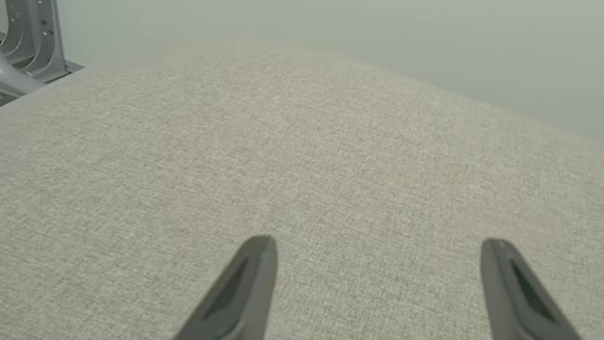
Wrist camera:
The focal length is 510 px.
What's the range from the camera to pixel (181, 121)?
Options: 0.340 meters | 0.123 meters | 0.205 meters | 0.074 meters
0.340 meters
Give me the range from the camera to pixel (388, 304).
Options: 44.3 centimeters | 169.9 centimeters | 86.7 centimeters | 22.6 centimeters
22.6 centimeters
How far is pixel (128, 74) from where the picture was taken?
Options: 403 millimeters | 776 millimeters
403 millimeters
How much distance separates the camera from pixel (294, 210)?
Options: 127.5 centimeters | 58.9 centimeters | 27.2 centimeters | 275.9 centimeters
27.2 centimeters
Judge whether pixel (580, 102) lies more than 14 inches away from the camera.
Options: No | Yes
Yes
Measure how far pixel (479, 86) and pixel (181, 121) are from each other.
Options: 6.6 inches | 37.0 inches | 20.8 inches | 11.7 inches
20.8 inches
